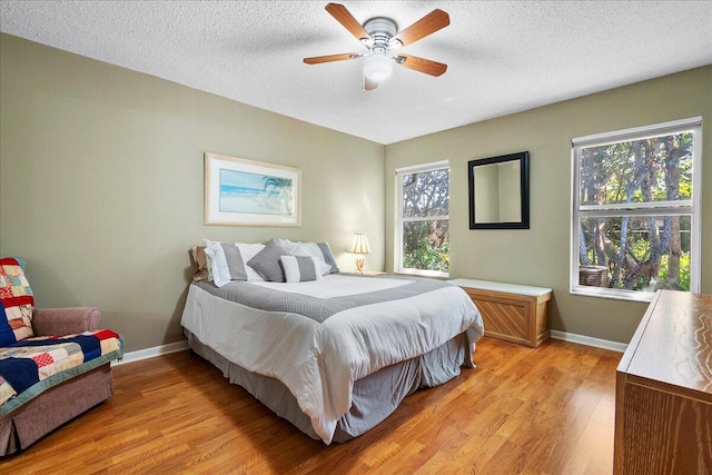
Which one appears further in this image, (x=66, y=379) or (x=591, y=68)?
(x=591, y=68)

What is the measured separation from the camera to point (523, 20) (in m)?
2.19

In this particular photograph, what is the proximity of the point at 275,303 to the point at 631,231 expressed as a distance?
11.2 feet

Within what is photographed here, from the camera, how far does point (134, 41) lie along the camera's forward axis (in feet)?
8.09

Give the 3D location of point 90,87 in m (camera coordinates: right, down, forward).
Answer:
(-2.16, -1.22, 2.71)

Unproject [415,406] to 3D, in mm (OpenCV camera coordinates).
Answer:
(388, 1102, 2178)

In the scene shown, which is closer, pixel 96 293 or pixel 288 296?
pixel 288 296

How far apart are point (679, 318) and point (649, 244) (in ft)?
7.62

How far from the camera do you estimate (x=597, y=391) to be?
7.80ft

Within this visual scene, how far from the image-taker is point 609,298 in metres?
3.26

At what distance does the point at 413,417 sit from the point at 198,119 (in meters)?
3.21

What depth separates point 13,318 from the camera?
6.95 ft

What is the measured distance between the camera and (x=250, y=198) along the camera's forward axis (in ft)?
12.0

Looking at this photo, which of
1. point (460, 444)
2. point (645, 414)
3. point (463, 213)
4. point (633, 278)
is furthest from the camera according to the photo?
point (463, 213)

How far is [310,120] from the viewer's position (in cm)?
414

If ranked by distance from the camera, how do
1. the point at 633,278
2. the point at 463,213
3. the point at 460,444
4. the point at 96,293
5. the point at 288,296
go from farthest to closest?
the point at 463,213 > the point at 633,278 > the point at 96,293 > the point at 288,296 > the point at 460,444

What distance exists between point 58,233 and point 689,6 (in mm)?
4564

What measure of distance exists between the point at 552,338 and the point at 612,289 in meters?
0.76

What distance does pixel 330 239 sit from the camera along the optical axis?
446cm

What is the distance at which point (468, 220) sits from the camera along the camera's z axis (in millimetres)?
4289

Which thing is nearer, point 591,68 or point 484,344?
point 591,68

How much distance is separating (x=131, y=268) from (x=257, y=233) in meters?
1.22

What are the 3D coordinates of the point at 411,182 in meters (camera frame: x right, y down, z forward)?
(0.84, -0.83, 5.12)
